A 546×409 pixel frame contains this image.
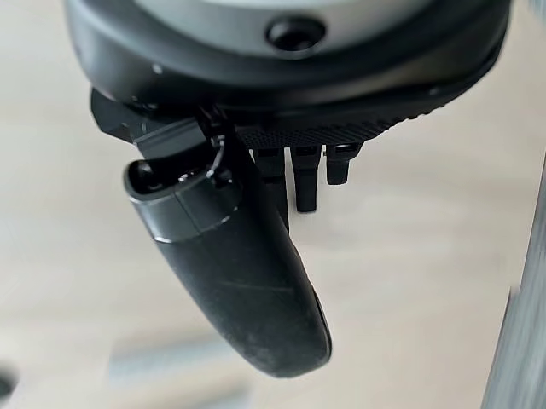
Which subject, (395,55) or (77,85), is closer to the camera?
(395,55)

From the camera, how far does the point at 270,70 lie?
4.6cm

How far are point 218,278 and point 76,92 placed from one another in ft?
0.507

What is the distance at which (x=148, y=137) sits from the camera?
0.060 m

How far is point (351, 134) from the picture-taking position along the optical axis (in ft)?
0.243

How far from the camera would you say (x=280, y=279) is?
0.076 m

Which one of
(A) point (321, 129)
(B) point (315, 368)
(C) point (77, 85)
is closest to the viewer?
(A) point (321, 129)

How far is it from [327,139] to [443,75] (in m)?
0.033

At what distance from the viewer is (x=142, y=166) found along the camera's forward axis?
0.063 meters

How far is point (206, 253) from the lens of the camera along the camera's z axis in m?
0.065

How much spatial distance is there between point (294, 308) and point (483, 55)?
0.077 meters

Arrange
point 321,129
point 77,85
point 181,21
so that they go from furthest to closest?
point 77,85 > point 321,129 > point 181,21

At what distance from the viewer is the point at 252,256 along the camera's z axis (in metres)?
0.069

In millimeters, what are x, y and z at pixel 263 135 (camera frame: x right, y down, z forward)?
(-2, -22, 73)

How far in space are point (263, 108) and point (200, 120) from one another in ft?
0.050

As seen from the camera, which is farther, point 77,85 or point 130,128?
point 77,85

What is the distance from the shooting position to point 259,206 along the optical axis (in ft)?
0.228

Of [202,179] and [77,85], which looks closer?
[202,179]

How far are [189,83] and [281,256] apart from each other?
0.163ft

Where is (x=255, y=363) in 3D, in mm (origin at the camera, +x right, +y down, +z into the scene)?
(-6, 53, 90)

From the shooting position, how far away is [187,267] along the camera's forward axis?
66mm

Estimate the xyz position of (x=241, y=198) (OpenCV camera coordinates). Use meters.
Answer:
(-0.007, -0.003, 0.065)
